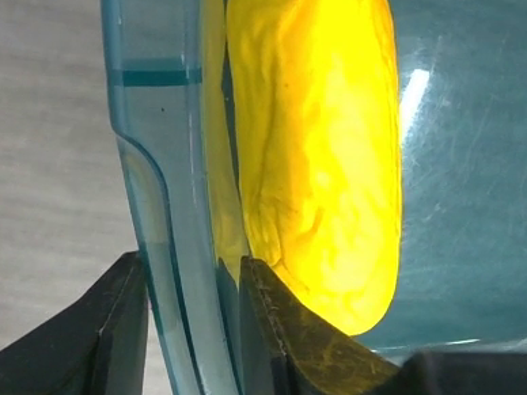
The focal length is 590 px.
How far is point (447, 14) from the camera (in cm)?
17.9
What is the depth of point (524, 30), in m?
0.182
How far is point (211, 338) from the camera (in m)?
0.134
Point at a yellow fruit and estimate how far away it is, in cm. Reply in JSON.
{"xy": [307, 18], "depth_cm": 13.6}
